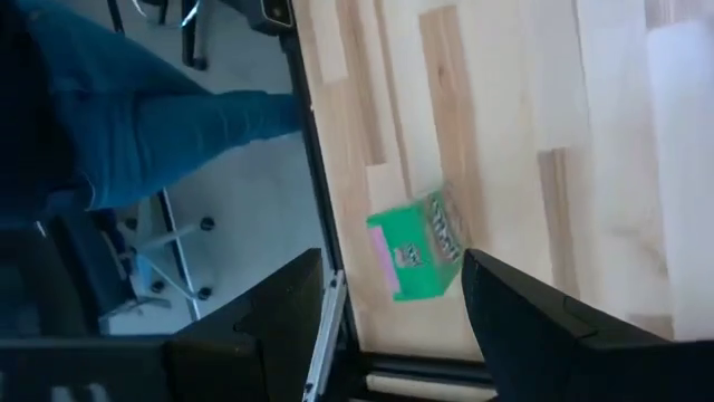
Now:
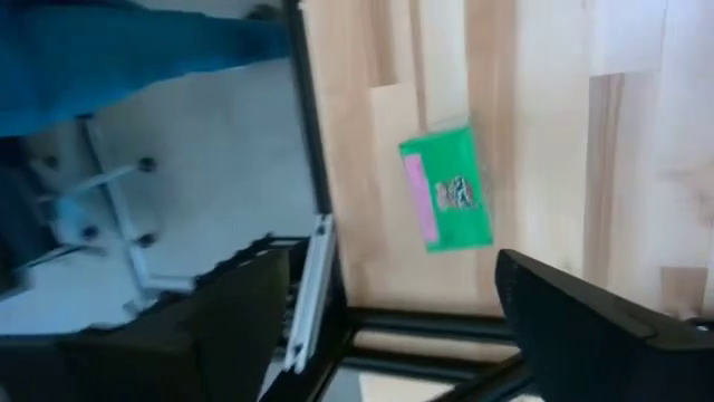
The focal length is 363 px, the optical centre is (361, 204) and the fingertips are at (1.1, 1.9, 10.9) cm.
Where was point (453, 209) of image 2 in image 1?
[408, 267]
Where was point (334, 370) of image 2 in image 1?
out of view
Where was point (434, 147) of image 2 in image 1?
[392, 220]
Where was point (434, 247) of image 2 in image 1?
[399, 297]
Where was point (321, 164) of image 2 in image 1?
[333, 229]
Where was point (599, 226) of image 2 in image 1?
[566, 278]
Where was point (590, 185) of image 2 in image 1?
[552, 243]
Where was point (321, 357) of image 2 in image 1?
[331, 395]
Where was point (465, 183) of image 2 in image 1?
[415, 248]
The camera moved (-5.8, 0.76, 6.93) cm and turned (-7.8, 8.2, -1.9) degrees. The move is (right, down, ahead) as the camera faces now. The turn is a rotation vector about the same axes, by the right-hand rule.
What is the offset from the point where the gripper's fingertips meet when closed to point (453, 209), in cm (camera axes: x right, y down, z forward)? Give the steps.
In image 1: (408, 267)
Lens distortion: small
With the camera's turn undone = (408, 267) rotated by (7.8, -8.2, 1.9) degrees = (354, 217)
Parallax in x = 354 - 453 = -99 px
Pixels from centre = 354 - 361 = -7 px
Depth = (focal length · move right - pixels from centre · move ahead) / parallax = (363 · (-5.8) - (-7) · 6.93) / (-99) = (-2105.4 - (-48.51)) / (-99) = -2056.89 / (-99) = 20.8 cm
Right of the camera = (x - centre x) · depth / focal length = (453 - 361) · 20.8 / 363 = 5.3 cm
Down from the camera = (y - centre y) · depth / focal length = (209 - 204) · 20.8 / 363 = 0.3 cm
Offset = (right, down, depth) - fingertips = (5.3, 0.3, 20.8) - (1.1, 1.9, 10.9) = (4.2, -1.6, 9.9) cm
Between the fingers? no
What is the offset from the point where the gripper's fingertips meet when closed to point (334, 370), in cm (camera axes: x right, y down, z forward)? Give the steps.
In image 1: out of view, so can't triangulate
Depth ≈ 33.4 cm
Right of the camera = (x - centre x) · depth / focal length = (334 - 361) · 33.4 / 363 = -2.5 cm
Down from the camera = (y - centre y) · depth / focal length = (370 - 204) · 33.4 / 363 = 15.3 cm
Offset = (right, down, depth) - fingertips = (-2.5, 15.3, 33.4) - (1.1, 1.9, 10.9) = (-3.6, 13.4, 22.5) cm
Between the fingers? no
